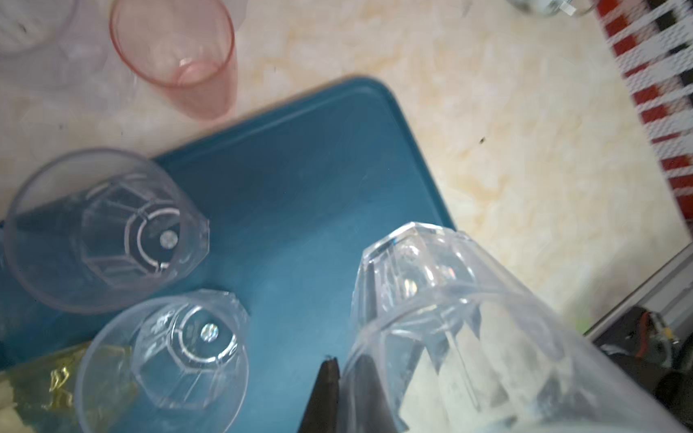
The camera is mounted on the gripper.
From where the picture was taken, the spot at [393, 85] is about 30.5 cm away.
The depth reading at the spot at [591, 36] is 39.0 cm.
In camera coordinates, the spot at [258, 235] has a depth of 25.4 cm.
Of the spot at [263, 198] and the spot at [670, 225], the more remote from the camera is the spot at [670, 225].
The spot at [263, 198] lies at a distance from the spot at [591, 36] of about 49.8 cm.
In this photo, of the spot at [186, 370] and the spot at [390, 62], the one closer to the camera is the spot at [186, 370].
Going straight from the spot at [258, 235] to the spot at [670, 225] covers 56.9 cm.
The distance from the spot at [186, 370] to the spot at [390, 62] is 34.6 cm.
